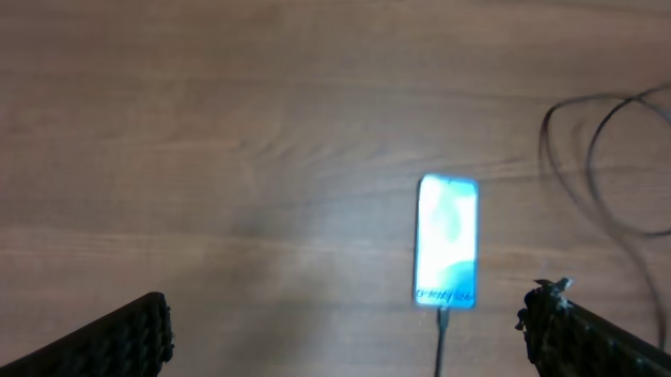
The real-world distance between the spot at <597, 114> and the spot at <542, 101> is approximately 85 mm.
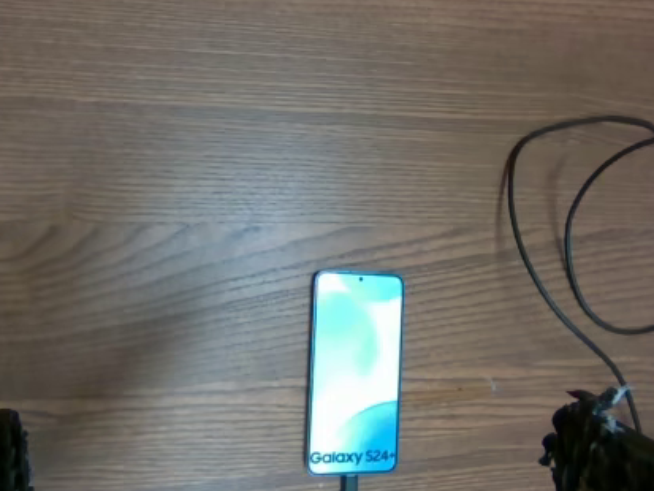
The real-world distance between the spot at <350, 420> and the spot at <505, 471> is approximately 157 mm.
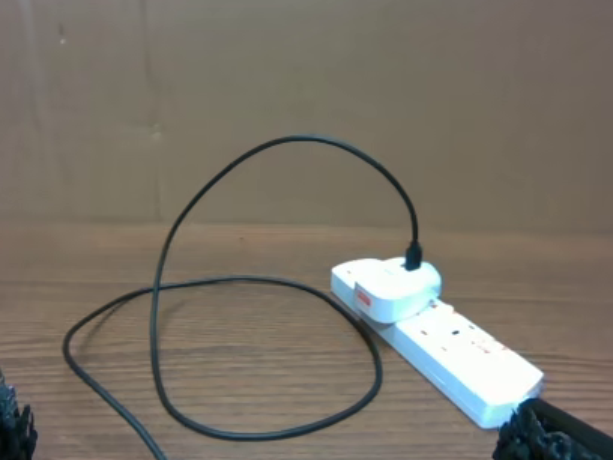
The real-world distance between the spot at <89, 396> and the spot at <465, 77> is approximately 505 mm.
